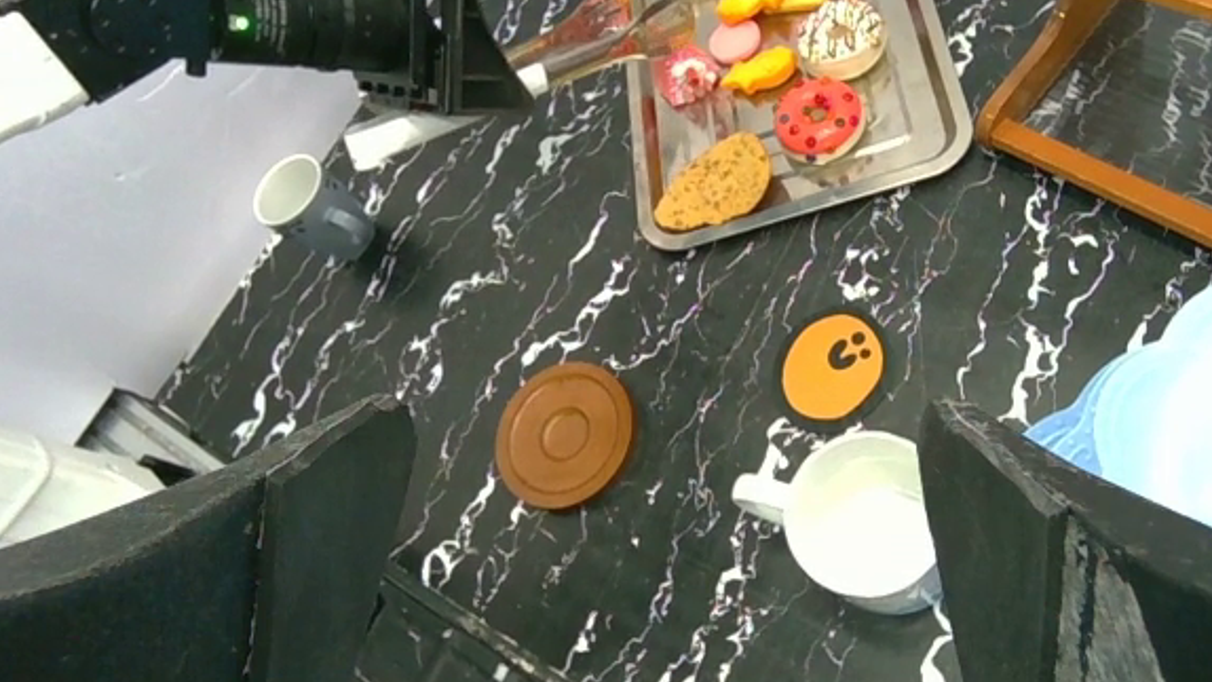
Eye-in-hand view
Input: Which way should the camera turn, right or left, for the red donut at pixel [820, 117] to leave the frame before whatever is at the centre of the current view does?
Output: Left
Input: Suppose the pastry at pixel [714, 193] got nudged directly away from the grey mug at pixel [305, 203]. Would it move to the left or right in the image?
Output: Right
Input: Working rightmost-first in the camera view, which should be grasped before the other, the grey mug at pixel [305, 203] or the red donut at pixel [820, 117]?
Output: The red donut
